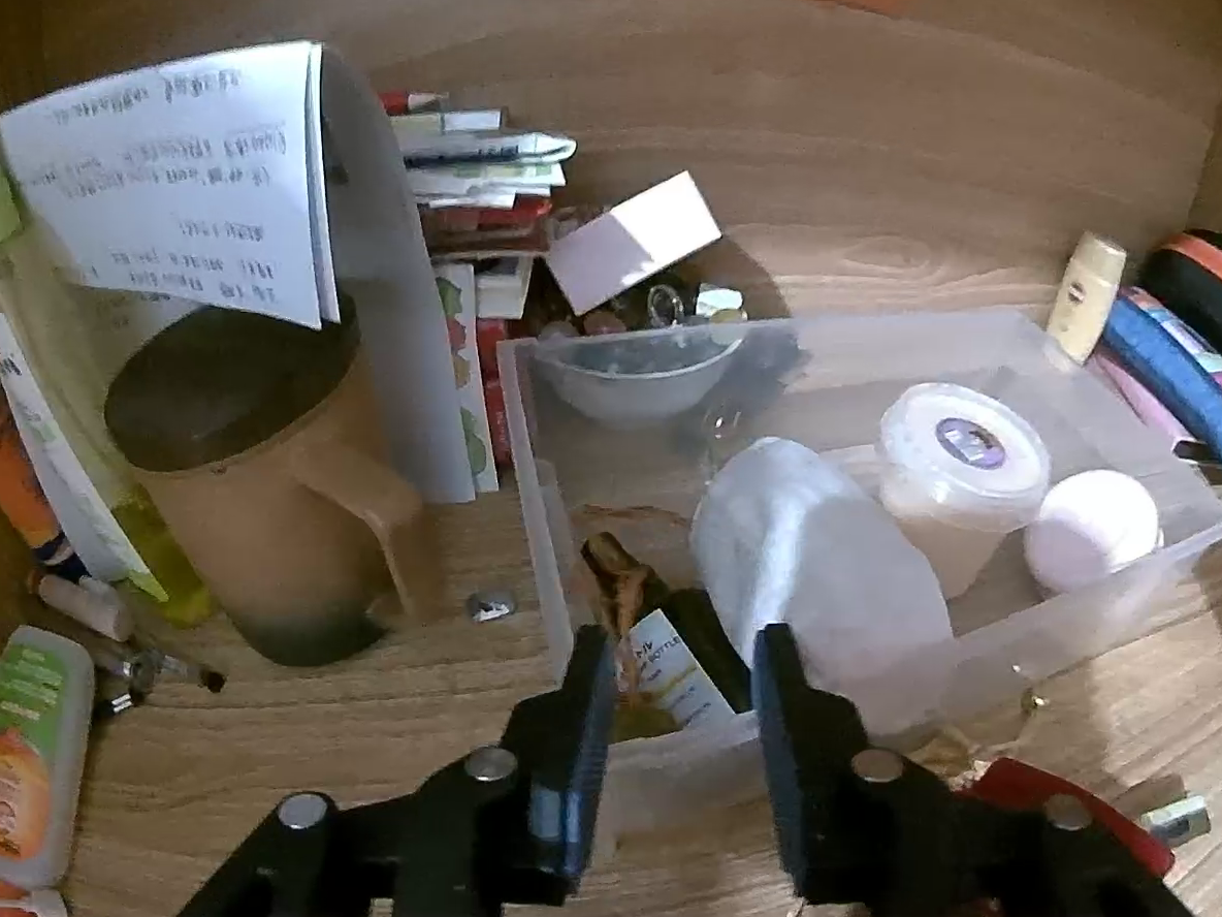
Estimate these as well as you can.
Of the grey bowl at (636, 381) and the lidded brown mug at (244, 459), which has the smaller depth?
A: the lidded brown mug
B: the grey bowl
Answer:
A
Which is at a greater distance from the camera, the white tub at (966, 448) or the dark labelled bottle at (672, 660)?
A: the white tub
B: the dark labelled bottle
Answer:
A
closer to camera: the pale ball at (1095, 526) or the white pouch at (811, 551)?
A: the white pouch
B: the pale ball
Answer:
A
